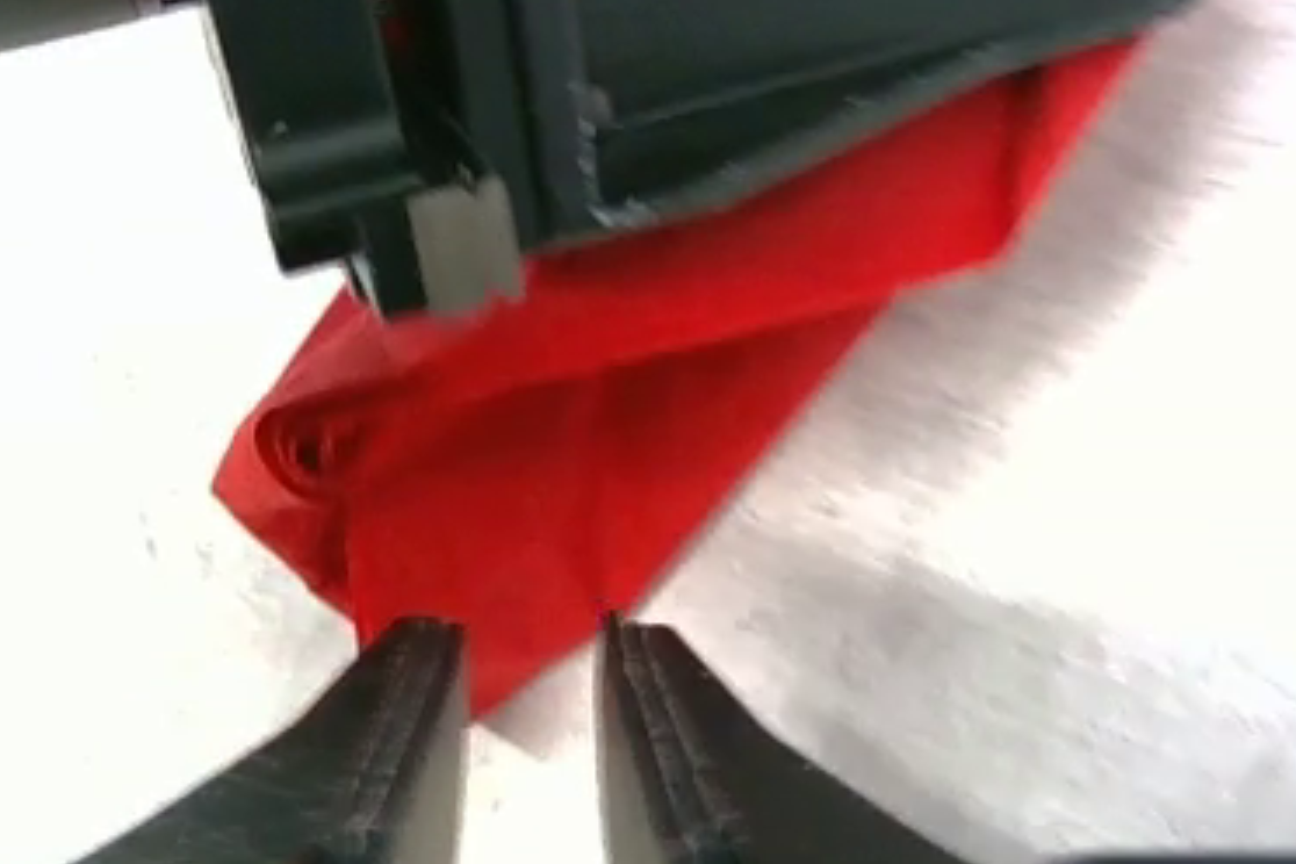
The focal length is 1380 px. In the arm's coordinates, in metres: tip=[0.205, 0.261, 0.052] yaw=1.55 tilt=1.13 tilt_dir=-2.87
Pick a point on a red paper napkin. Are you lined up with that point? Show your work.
Red paper napkin: pixel (506, 472)
Spot straight below the gripper: (715, 649)
Gap right in the image: about -0.022 m
Gap up in the image: about 0.025 m
Image right, in the arm's axes = (cos(yaw), sin(yaw)) = (cos(1.55), sin(1.55)) = (0.021, 1.000)
Image up, in the arm's axes = (-sin(yaw), cos(yaw)) = (-1.000, 0.021)
Move = gap right * image right + gap up * image up = -0.022 * (0.021, 1.000) + 0.025 * (-1.000, 0.021) = (-0.025, -0.021) m
New position = tip + move = (0.205, 0.261) + (-0.025, -0.021) = (0.180, 0.240) m
Length of the move = sqrt((-0.025)^2 + (-0.021)^2) = 0.033 m
Lined up (within 0.02 m)? 0.033 >= 0.02, so no
